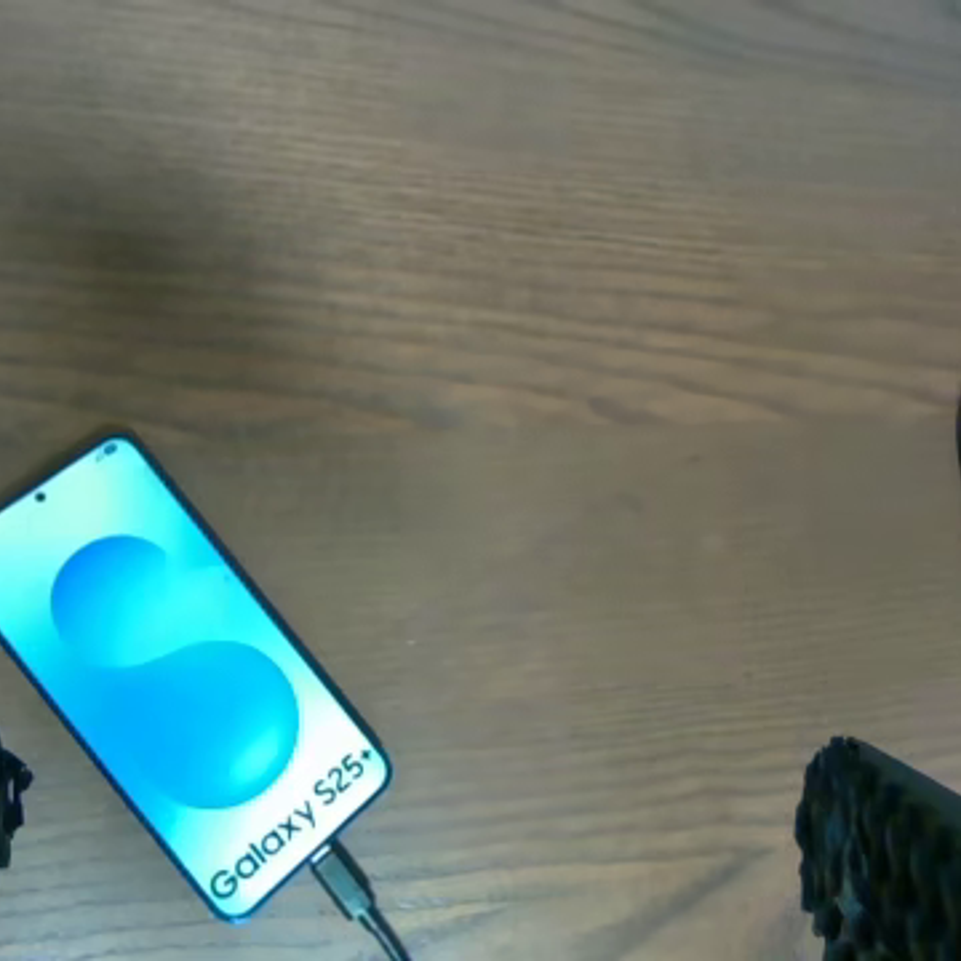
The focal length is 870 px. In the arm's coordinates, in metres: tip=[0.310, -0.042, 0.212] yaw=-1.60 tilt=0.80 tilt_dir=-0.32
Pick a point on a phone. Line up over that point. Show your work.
Phone: pixel (177, 690)
Going straight down, the gripper lands at: (222, 761)
Error right in the image ≈ -0.017 m
Error up in the image ≈ 0.023 m
Image right, in the arm's axes = (cos(yaw), sin(yaw)) = (cos(-1.60), sin(-1.60)) = (-0.029, -1.000)
Image up, in the arm's axes = (-sin(yaw), cos(yaw)) = (1.000, -0.029)
Move = error right × image right + error up × image up = -0.017 × (-0.029, -1.000) + 0.023 × (1.000, -0.029) = (0.023, 0.016) m
New position = tip + move = (0.310, -0.042) + (0.023, 0.016) = (0.333, -0.026) m
Distance to move = √(0.023² + 0.016²) = 0.028 m
Already lined up (within 0.02 m)? 0.028 ≥ 0.02, so no
